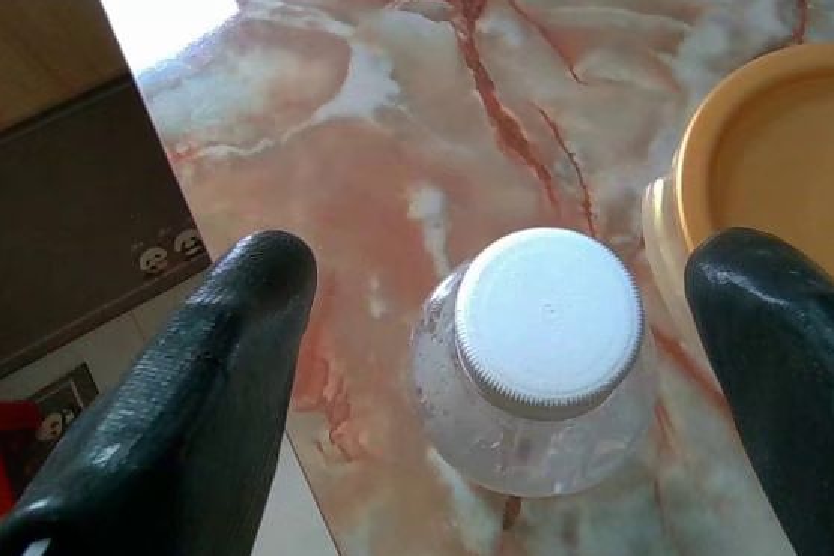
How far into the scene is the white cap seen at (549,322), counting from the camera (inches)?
Roughly 3.7 inches.
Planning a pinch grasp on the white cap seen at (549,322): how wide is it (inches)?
Maybe 1.1 inches.
